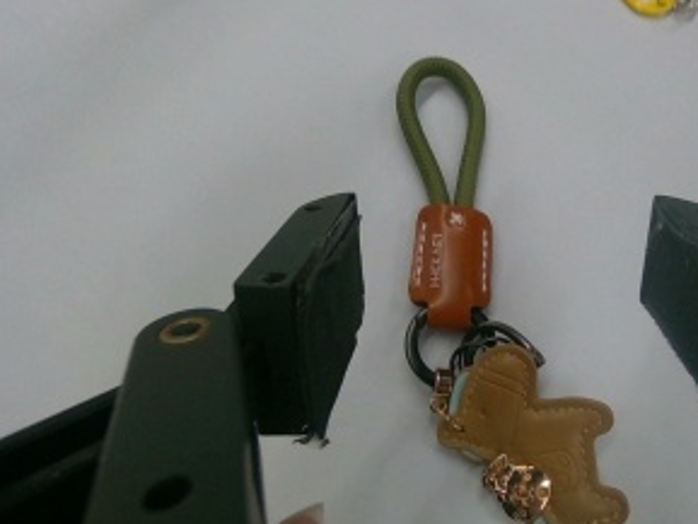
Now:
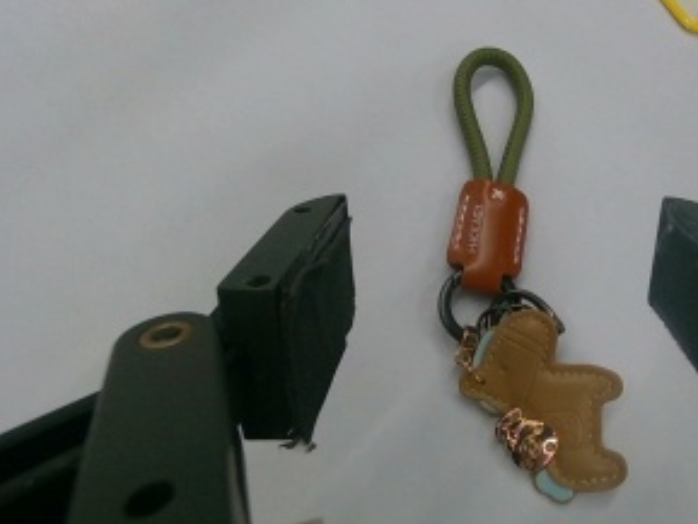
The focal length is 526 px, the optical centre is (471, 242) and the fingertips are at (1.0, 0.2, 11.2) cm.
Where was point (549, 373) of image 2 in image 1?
[533, 411]
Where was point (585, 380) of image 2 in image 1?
[573, 415]
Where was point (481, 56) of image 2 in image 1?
[424, 68]
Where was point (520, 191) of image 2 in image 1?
[481, 212]
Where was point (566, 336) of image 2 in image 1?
[547, 367]
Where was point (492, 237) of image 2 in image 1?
[455, 268]
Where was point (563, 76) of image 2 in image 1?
[515, 78]
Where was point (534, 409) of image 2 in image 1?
[522, 452]
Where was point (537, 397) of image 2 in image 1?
[523, 439]
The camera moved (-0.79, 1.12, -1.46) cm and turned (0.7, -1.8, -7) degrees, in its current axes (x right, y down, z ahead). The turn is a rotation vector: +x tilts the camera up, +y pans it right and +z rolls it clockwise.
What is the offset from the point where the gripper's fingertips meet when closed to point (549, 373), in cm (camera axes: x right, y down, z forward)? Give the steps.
Same point in image 1: (533, 411)
Lens distortion: small
Without the rotation = (533, 411) rotated by (-0.7, 1.8, 7) degrees = (528, 426)
Disparity in y = 426 - 373 = 53 px
Pixels from centre = 426 - 242 = 184 px
Depth = (focal length * move down - pixels from centre * move ahead) / disparity = (526 * 1.12 - 184 * (-1.46)) / 53 = (589.12 - (-268.64)) / 53 = 857.76 / 53 = 16.2 cm
Right of the camera = (x - centre x) * depth / focal length = (549 - 471) * 16.2 / 526 = 2.4 cm
Down from the camera = (y - centre y) * depth / focal length = (373 - 242) * 16.2 / 526 = 4.0 cm
From the fingertips = (right, down, depth) - fingertips = (2.4, 4.0, 16.2) - (1.0, 0.2, 11.2) = (1.4, 3.8, 5.0) cm
Is that point where the fingertips would close? no
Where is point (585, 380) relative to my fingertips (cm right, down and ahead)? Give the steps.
Same point in image 1: (573, 415)
Lens distortion: small
Without the rotation = (573, 415) rotated by (-0.7, 1.8, 7) degrees = (568, 435)
Disparity in y = 435 - 380 = 55 px
Pixels from centre = 435 - 242 = 193 px
Depth = (focal length * move down - pixels from centre * move ahead) / disparity = (526 * 1.12 - 193 * (-1.46)) / 55 = (589.12 - (-281.78)) / 55 = 870.9 / 55 = 15.8 cm
Right of the camera = (x - centre x) * depth / focal length = (585 - 471) * 15.8 / 526 = 3.4 cm
Down from the camera = (y - centre y) * depth / focal length = (380 - 242) * 15.8 / 526 = 4.1 cm
From the fingertips = (right, down, depth) - fingertips = (3.4, 4.1, 15.8) - (1.0, 0.2, 11.2) = (2.4, 3.9, 4.6) cm
Is that point where the fingertips would close? no
